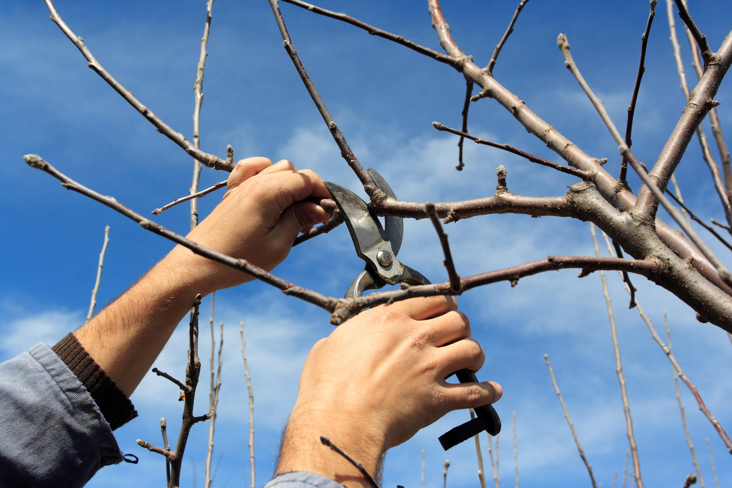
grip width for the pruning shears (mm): 57
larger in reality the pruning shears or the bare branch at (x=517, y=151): pruning shears
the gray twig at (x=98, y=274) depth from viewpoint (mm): 653
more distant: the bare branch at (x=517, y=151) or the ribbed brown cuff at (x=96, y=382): ribbed brown cuff
